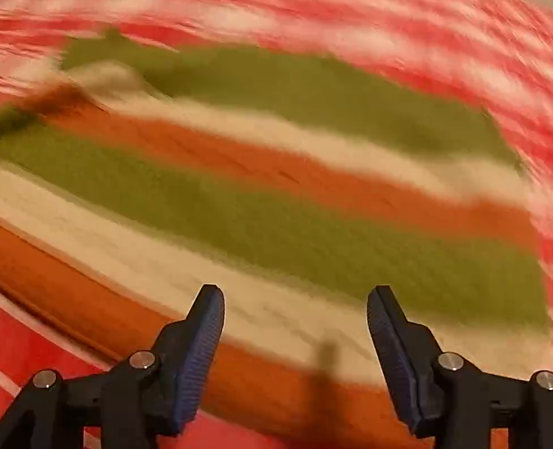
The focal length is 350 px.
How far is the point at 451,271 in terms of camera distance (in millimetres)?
176

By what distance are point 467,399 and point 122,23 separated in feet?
1.523

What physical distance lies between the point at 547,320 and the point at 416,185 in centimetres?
12.7

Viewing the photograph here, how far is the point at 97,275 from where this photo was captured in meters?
0.168

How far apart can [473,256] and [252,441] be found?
0.512ft

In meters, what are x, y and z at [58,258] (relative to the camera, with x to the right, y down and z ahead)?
(-0.125, 0.021, 0.169)

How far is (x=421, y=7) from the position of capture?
0.463 m

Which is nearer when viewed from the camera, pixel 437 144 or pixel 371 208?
pixel 371 208

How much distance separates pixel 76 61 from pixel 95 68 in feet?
0.119

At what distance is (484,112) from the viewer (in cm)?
26.6

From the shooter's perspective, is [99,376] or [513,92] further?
[513,92]

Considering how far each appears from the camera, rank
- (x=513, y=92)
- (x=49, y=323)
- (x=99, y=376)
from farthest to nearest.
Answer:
(x=513, y=92) → (x=49, y=323) → (x=99, y=376)

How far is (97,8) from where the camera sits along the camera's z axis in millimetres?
372

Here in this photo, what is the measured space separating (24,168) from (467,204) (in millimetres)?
306

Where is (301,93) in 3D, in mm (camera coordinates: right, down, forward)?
(20, -108, 270)

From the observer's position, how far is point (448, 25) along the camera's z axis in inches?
16.79

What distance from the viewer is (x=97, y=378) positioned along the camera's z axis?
77 mm

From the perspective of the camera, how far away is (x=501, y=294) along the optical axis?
166 mm

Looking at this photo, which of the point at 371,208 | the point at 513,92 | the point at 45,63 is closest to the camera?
the point at 371,208

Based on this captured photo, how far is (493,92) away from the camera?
12.55 inches

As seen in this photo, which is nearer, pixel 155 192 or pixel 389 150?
pixel 155 192

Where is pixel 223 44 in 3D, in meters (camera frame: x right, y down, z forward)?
(-0.058, -0.189, 0.328)

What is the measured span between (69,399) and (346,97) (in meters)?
0.272
